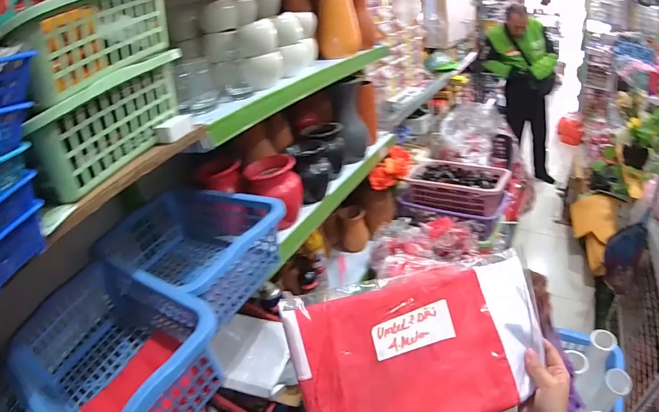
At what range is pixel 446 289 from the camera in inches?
17.44

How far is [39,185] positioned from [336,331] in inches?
16.93

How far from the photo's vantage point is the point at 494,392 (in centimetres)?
36.9

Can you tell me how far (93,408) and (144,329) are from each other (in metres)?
0.209

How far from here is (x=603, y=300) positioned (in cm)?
170.8

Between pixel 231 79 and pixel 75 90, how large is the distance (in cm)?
45.9

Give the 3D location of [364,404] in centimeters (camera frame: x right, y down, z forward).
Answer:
(3.3, 20.7, 37.0)

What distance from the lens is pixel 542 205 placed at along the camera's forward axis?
248.9 centimetres

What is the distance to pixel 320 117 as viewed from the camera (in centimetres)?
120.4

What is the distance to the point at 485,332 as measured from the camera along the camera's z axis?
16.17 inches

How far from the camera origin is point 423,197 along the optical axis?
163.4cm

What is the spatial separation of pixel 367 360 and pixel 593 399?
0.540 metres

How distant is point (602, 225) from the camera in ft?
6.233

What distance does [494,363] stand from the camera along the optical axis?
0.387m

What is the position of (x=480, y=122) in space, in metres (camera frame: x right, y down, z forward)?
(0.872, -0.511, 2.143)

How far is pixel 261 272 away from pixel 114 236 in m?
0.414

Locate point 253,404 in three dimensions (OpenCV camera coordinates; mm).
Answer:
(-207, 496, 892)
